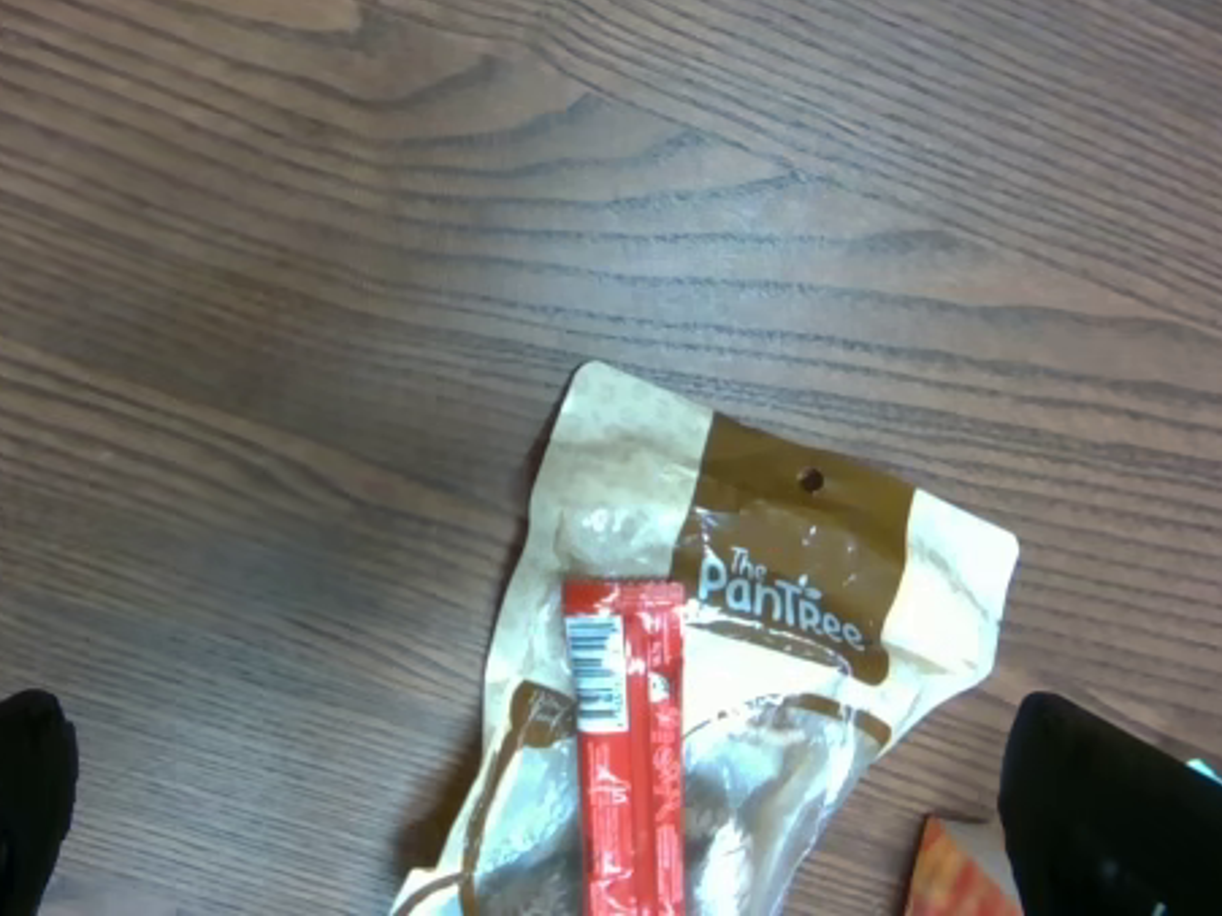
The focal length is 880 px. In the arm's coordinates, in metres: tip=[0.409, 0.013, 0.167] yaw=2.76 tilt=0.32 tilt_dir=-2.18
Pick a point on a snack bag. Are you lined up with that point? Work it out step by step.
Snack bag: pixel (838, 573)
Spot straight below the gripper: (480, 464)
Offset right in the picture ≈ 0.103 m
Offset up in the picture ≈ -0.029 m
Picture right, in the arm's axes = (cos(yaw), sin(yaw)) = (cos(2.76), sin(2.76)) = (-0.928, 0.372)
Picture up, in the arm's axes = (-sin(yaw), cos(yaw)) = (-0.372, -0.928)
Move = offset right × picture right + offset up × picture up = 0.103 × (-0.928, 0.372) + (-0.029) × (-0.372, -0.928) = (-0.085, 0.065) m
Target = tip + move = (0.409, 0.013) + (-0.085, 0.065) = (0.324, 0.078) m
Length of the move = √((-0.085)² + 0.065²) = 0.107 m
Lined up (within 0.02 m)? 0.107 ≥ 0.02, so no
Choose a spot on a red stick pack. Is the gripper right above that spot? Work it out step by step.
Red stick pack: pixel (621, 613)
Spot straight below the gripper: (480, 464)
Offset right in the picture ≈ 0.038 m
Offset up in the picture ≈ -0.036 m
Picture right, in the arm's axes = (cos(yaw), sin(yaw)) = (cos(2.76), sin(2.76)) = (-0.928, 0.372)
Picture up, in the arm's axes = (-sin(yaw), cos(yaw)) = (-0.372, -0.928)
Move = offset right × picture right + offset up × picture up = 0.038 × (-0.928, 0.372) + (-0.036) × (-0.372, -0.928) = (-0.022, 0.048) m
Target = tip + move = (0.409, 0.013) + (-0.022, 0.048) = (0.387, 0.061) m
Length of the move = √((-0.022)² + 0.048²) = 0.053 m
Lined up (within 0.02 m)? 0.053 ≥ 0.02, so no
